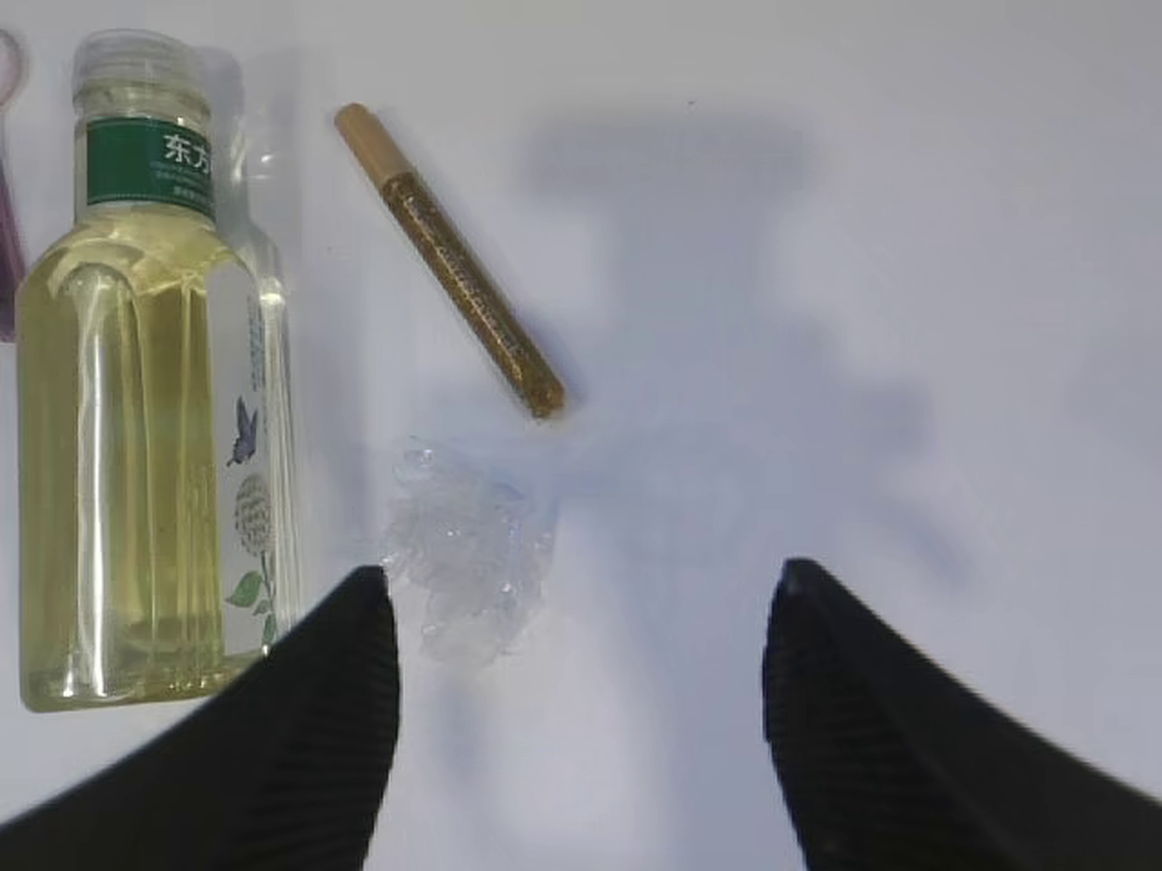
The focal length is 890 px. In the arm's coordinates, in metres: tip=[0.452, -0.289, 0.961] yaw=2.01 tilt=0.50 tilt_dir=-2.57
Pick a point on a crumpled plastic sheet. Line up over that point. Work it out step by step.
Crumpled plastic sheet: at (463, 547)
Going straight down, the gripper lands at: (605, 515)
Error right in the image ≈ -0.048 m
Error up in the image ≈ -0.010 m
Image right, in the arm's axes = (cos(yaw), sin(yaw)) = (cos(2.01), sin(2.01)) = (-0.425, 0.905)
Image up, in the arm's axes = (-sin(yaw), cos(yaw)) = (-0.905, -0.425)
Move = error right * image right + error up * image up = -0.048 * (-0.425, 0.905) + (-0.010) * (-0.905, -0.425) = (0.029, -0.039) m
New position = tip + move = (0.452, -0.289) + (0.029, -0.039) = (0.481, -0.328) m
Distance to move = sqrt(0.029^2 + (-0.039)^2) = 0.049 m
Lined up before moving (within 0.02 m)? 0.049 >= 0.02, so no
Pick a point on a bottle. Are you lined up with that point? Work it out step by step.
Bottle: at (137, 401)
Going straight down, the gripper lands at: (605, 515)
Error right in the image ≈ -0.130 m
Error up in the image ≈ 0.037 m
Image right, in the arm's axes = (cos(yaw), sin(yaw)) = (cos(2.01), sin(2.01)) = (-0.425, 0.905)
Image up, in the arm's axes = (-sin(yaw), cos(yaw)) = (-0.905, -0.425)
Move = error right * image right + error up * image up = -0.130 * (-0.425, 0.905) + 0.037 * (-0.905, -0.425) = (0.022, -0.133) m
New position = tip + move = (0.452, -0.289) + (0.022, -0.133) = (0.474, -0.422) m
Distance to move = sqrt(0.022^2 + (-0.133)^2) = 0.135 m
Lined up (within 0.02 m)? 0.135 >= 0.02, so no
